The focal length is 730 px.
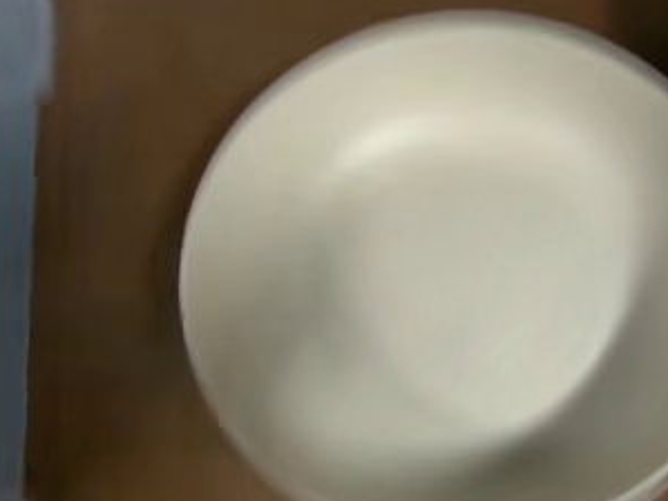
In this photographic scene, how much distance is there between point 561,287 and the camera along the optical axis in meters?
0.290

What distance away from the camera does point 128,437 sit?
0.293 meters

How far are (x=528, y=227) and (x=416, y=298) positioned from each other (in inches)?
2.25

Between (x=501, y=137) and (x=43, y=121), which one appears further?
(x=43, y=121)

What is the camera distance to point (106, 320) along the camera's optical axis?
319 millimetres

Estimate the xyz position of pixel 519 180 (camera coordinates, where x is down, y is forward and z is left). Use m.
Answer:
(-0.031, 0.314, -0.082)

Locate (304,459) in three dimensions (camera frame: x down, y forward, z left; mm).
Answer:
(73, 250, 10)

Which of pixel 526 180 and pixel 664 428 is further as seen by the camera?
pixel 526 180

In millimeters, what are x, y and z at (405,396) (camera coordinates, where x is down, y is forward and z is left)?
(58, 281, -29)

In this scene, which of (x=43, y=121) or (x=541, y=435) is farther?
(x=43, y=121)

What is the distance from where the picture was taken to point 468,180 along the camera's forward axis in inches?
12.58

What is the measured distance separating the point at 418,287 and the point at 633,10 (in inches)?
7.03

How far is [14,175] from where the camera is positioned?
32.8 centimetres

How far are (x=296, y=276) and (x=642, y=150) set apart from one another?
14.7 centimetres

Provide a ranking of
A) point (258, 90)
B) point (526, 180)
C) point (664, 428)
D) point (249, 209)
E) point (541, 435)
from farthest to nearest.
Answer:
point (258, 90)
point (526, 180)
point (249, 209)
point (541, 435)
point (664, 428)

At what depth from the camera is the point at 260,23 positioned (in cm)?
38.2

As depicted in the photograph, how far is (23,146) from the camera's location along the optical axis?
1.137 ft

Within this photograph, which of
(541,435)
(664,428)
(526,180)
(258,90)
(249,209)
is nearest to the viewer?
(664,428)

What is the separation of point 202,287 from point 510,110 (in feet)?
0.492

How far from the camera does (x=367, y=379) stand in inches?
11.31

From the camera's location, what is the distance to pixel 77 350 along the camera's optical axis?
31.5 centimetres

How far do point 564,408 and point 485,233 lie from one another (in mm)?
81

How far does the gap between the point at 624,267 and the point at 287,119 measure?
149mm
